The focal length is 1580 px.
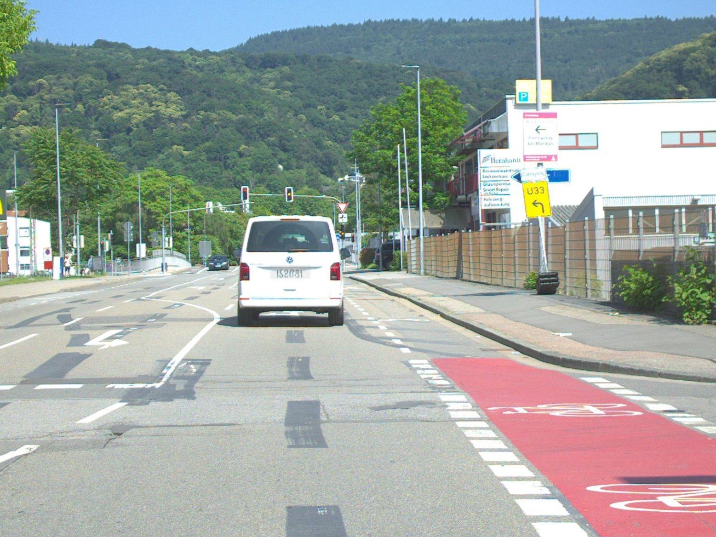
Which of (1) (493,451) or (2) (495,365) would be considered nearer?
(1) (493,451)

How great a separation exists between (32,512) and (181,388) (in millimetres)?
7957

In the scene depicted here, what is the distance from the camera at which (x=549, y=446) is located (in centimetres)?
1145

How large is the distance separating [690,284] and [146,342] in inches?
319

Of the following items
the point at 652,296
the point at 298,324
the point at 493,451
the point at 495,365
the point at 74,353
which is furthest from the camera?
the point at 298,324

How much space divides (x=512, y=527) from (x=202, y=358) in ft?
41.4

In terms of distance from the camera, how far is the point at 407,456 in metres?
10.9

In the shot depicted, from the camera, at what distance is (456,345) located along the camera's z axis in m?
23.0

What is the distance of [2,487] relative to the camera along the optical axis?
9786mm

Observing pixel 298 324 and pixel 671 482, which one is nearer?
pixel 671 482

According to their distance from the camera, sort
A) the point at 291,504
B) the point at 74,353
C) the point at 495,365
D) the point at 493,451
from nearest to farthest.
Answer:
the point at 291,504
the point at 493,451
the point at 495,365
the point at 74,353

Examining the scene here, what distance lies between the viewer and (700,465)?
1043 cm

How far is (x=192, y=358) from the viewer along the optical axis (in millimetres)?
20395

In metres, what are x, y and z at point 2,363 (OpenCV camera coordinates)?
(-4.59, 1.22, 20.28)

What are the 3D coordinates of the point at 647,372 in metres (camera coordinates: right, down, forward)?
(3.22, 1.15, 17.53)

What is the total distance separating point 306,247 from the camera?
88.9ft

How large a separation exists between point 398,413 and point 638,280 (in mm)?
14342

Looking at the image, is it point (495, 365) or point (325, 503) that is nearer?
point (325, 503)

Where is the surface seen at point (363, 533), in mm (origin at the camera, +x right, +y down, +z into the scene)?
(31, 1342, 8050)

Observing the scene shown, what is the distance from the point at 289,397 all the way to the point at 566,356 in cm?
511

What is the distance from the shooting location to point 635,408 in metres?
14.1

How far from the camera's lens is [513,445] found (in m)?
11.6

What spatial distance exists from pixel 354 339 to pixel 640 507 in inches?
616
